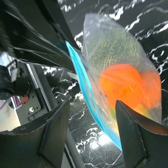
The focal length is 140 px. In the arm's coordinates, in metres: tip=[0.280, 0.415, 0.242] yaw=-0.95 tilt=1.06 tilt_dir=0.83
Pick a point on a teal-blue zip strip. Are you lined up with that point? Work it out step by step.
Teal-blue zip strip: at (85, 88)
Going straight down, the gripper lands at: (92, 103)
Gap right in the picture ≈ -0.002 m
Gap up in the picture ≈ 0.015 m
Picture right, in the arm's axes = (cos(yaw), sin(yaw)) = (cos(-0.95), sin(-0.95)) = (0.582, -0.813)
Picture up, in the arm's axes = (-sin(yaw), cos(yaw)) = (0.813, 0.582)
Move = gap right × picture right + gap up × picture up = -0.002 × (0.582, -0.813) + 0.015 × (0.813, 0.582) = (0.011, 0.010) m
New position = tip + move = (0.280, 0.415) + (0.011, 0.010) = (0.291, 0.425) m
Distance to move = √(0.011² + 0.010²) = 0.015 m
Lined up (within 0.02 m)? 0.015 < 0.02, so yes
